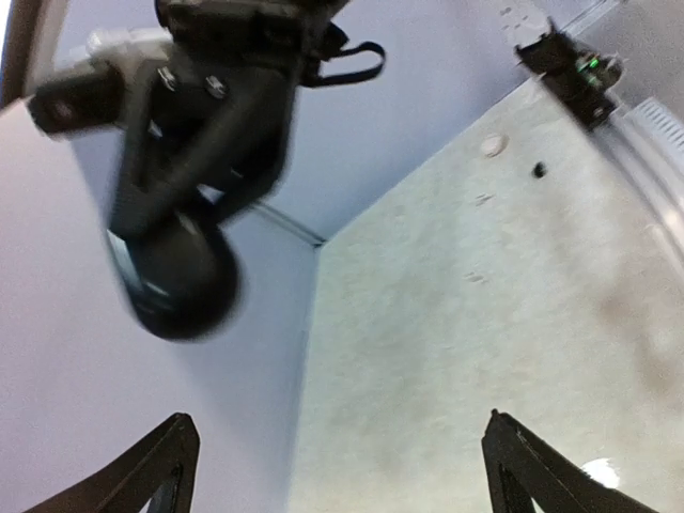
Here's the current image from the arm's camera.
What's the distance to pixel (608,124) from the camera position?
0.421 meters.
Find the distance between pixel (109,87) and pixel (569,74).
0.581 meters.
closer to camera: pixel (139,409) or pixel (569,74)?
Pixel (569,74).
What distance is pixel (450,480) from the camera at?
0.371 meters.
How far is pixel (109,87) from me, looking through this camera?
0.143 meters.
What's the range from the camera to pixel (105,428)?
0.482 meters.
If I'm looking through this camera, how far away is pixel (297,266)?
1.004 meters.
